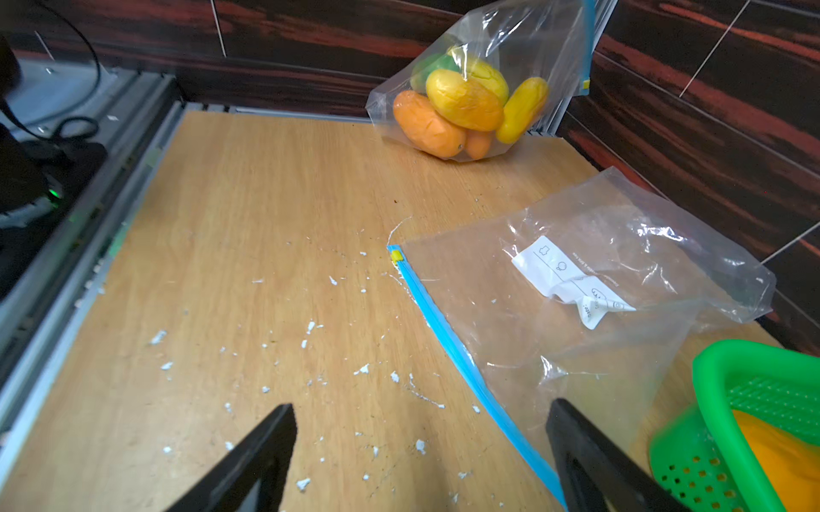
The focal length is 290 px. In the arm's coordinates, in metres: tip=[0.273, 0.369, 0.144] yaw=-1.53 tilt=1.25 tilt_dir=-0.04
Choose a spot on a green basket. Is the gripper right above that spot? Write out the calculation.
Green basket: pixel (750, 377)
Spot straight below the gripper: (371, 486)
Gap right in the picture ≈ 0.246 m
Gap up in the picture ≈ 0.053 m
Picture right, in the arm's axes = (cos(yaw), sin(yaw)) = (cos(-1.53), sin(-1.53)) = (0.041, -0.999)
Picture up, in the arm's axes = (-sin(yaw), cos(yaw)) = (0.999, 0.041)
Move = gap right × picture right + gap up × picture up = 0.246 × (0.041, -0.999) + 0.053 × (0.999, 0.041) = (0.063, -0.244) m
Goal = tip + move = (0.273, 0.369) + (0.063, -0.244) = (0.336, 0.125) m
Length of the move = √(0.063² + (-0.244)²) = 0.252 m
Lined up (within 0.02 m)? 0.252 ≥ 0.02, so no
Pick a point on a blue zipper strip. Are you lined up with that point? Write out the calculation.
Blue zipper strip: pixel (454, 347)
Spot straight below the gripper: (371, 486)
Gap right in the picture ≈ 0.065 m
Gap up in the picture ≈ 0.098 m
Picture right, in the arm's axes = (cos(yaw), sin(yaw)) = (cos(-1.53), sin(-1.53)) = (0.041, -0.999)
Picture up, in the arm's axes = (-sin(yaw), cos(yaw)) = (0.999, 0.041)
Move = gap right × picture right + gap up × picture up = 0.065 × (0.041, -0.999) + 0.098 × (0.999, 0.041) = (0.101, -0.061) m
Goal = tip + move = (0.273, 0.369) + (0.101, -0.061) = (0.374, 0.308) m
Length of the move = √(0.101² + (-0.061)²) = 0.118 m
Lined up (within 0.02 m)? 0.118 ≥ 0.02, so no
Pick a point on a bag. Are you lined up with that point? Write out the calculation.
Bag: pixel (496, 43)
Spot straight below the gripper: (371, 486)
Gap right in the picture ≈ 0.098 m
Gap up in the picture ≈ 0.419 m
Picture right, in the arm's axes = (cos(yaw), sin(yaw)) = (cos(-1.53), sin(-1.53)) = (0.041, -0.999)
Picture up, in the arm's axes = (-sin(yaw), cos(yaw)) = (0.999, 0.041)
Move = gap right × picture right + gap up × picture up = 0.098 × (0.041, -0.999) + 0.419 × (0.999, 0.041) = (0.423, -0.081) m
Goal = tip + move = (0.273, 0.369) + (0.423, -0.081) = (0.696, 0.288) m
Length of the move = √(0.423² + (-0.081)²) = 0.431 m
Lined up (within 0.02 m)? 0.431 ≥ 0.02, so no
